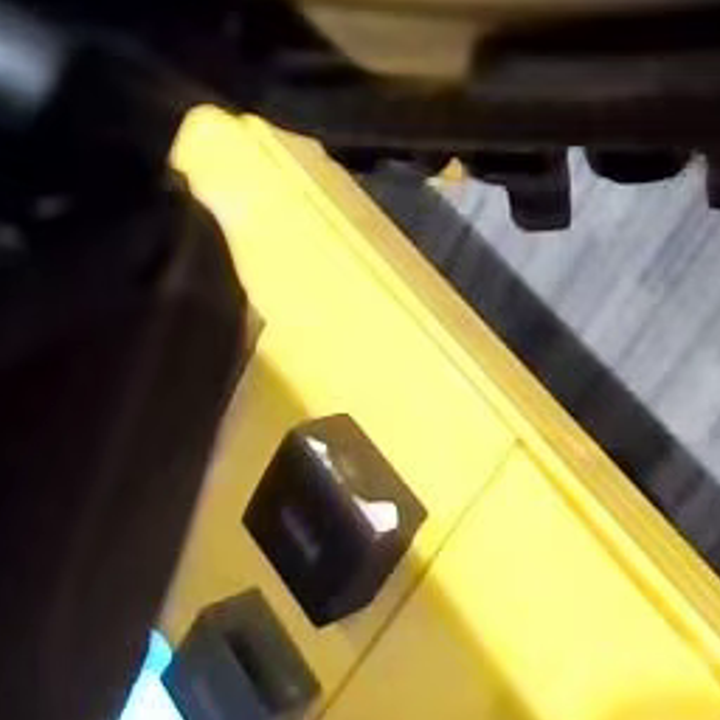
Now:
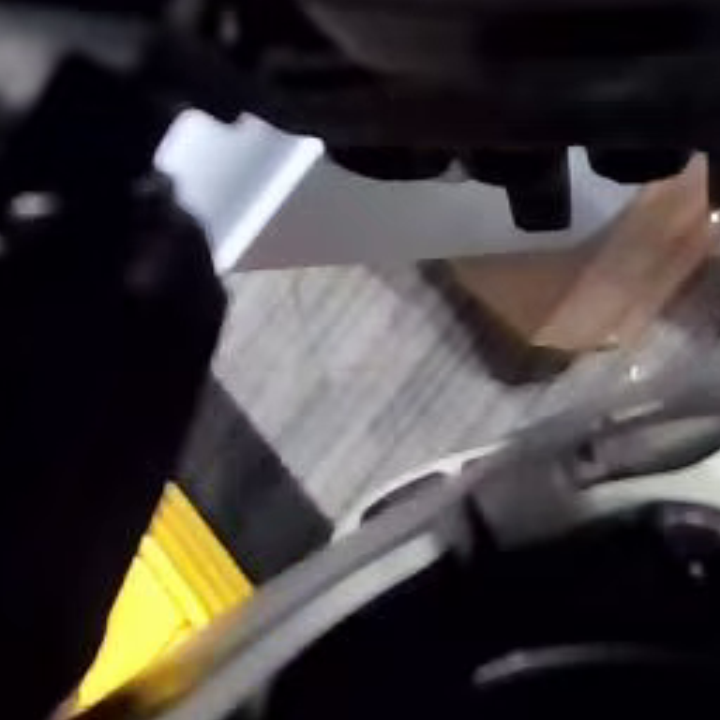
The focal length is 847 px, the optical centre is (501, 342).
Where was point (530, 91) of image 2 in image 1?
on the gripper
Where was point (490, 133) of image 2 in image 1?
on the gripper
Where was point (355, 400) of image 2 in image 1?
[621, 264]
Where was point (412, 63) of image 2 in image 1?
on the gripper
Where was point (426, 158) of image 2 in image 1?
on the gripper
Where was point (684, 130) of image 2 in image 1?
on the gripper
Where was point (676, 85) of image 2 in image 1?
on the gripper
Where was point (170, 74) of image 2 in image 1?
on the gripper
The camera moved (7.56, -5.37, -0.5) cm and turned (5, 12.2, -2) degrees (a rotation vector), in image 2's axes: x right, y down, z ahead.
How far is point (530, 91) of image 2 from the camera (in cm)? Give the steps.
Same point in image 1: it moves with the camera, so can't triangulate
Depth ~ 6.4 cm
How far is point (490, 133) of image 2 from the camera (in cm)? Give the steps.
Same point in image 1: it moves with the camera, so can't triangulate
Depth ~ 7.3 cm
